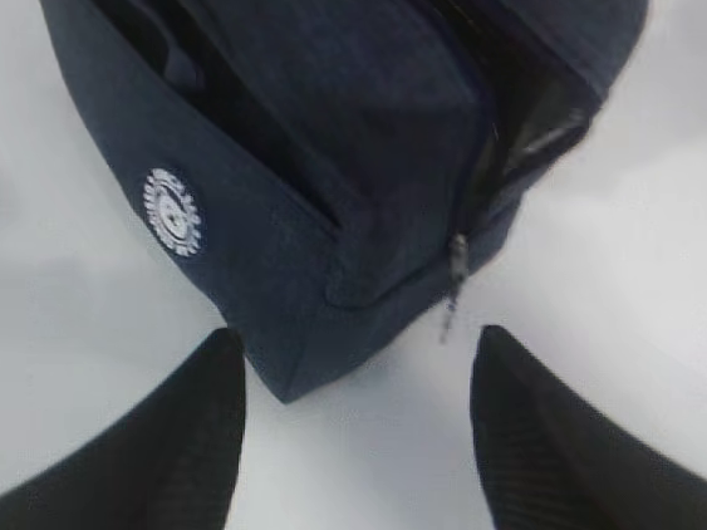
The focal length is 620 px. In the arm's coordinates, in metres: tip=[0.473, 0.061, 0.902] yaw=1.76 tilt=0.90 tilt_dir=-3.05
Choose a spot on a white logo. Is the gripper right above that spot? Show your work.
White logo: pixel (171, 212)
Going straight down, the gripper lands at: (310, 473)
Gap right in the picture ≈ -0.060 m
Gap up in the picture ≈ 0.083 m
Picture right, in the arm's axes = (cos(yaw), sin(yaw)) = (cos(1.76), sin(1.76)) = (-0.188, 0.982)
Picture up, in the arm's axes = (-sin(yaw), cos(yaw)) = (-0.982, -0.188)
Move = gap right · picture right + gap up · picture up = -0.060 · (-0.188, 0.982) + 0.083 · (-0.982, -0.188) = (-0.070, -0.075) m
New position = tip + move = (0.473, 0.061) + (-0.070, -0.075) = (0.403, -0.014) m
Distance to move = √((-0.070)² + (-0.075)²) = 0.103 m
Lined up (within 0.02 m)? 0.103 ≥ 0.02, so no
